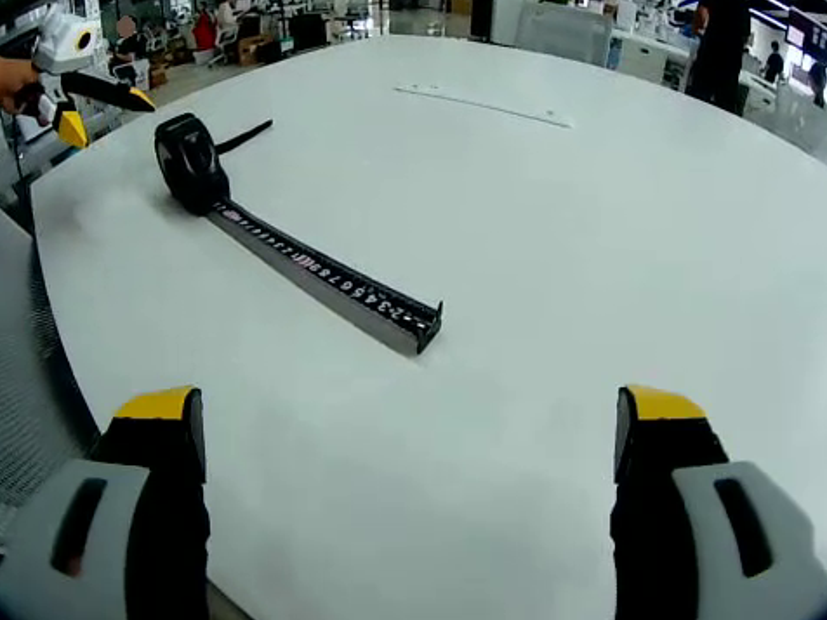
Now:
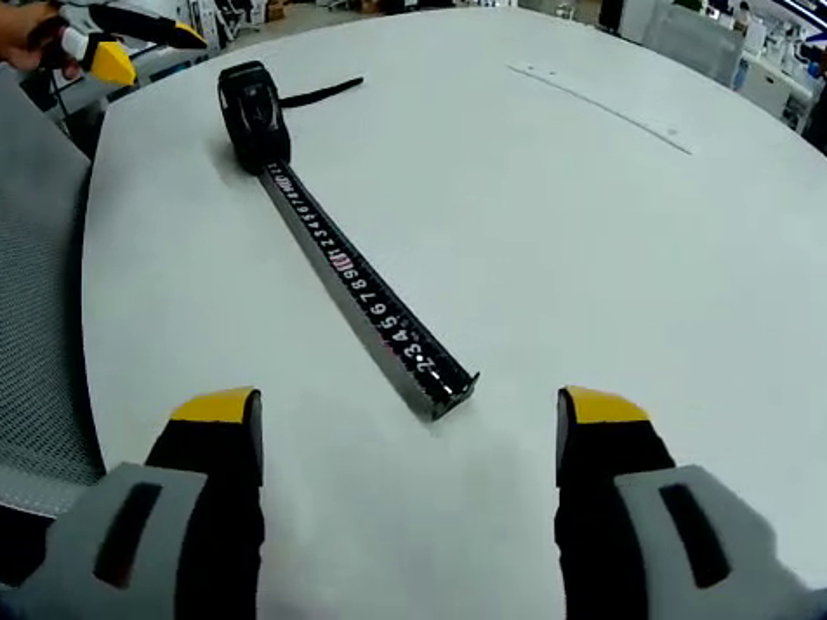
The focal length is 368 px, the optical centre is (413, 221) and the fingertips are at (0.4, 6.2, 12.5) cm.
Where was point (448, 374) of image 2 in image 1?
[418, 314]
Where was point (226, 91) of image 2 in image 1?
[167, 143]
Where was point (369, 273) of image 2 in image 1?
[329, 263]
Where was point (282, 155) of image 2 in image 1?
[224, 193]
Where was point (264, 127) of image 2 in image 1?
[206, 170]
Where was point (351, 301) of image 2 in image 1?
[323, 286]
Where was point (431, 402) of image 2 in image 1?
[412, 336]
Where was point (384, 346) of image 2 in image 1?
[361, 309]
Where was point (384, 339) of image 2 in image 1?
[360, 304]
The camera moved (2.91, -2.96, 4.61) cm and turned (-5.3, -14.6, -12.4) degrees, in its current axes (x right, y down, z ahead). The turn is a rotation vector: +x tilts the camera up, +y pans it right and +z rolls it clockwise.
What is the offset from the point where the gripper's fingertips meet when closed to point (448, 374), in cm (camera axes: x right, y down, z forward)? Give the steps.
Match in image 1: (418, 314)
Lens distortion: too large to triangulate
Estimated depth ≈ 15.4 cm
Right of the camera ≈ 1.6 cm
Down from the camera ≈ 6.8 cm
From the fingertips = (right, down, depth) - fingertips = (1.6, 6.8, 15.4) - (0.4, 6.2, 12.5) = (1.2, 0.6, 2.9) cm
Is that point where the fingertips would close? no
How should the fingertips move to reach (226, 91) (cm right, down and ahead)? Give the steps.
Match in image 1: (167, 143)
Lens distortion: too large to triangulate
Estimated depth ≈ 25.9 cm
Right of the camera ≈ -15.2 cm
Down from the camera ≈ -10.6 cm
From the fingertips = (right, down, depth) - fingertips = (-15.2, -10.6, 25.9) - (0.4, 6.2, 12.5) = (-15.6, -16.8, 13.4) cm
Is that point where the fingertips would close? no
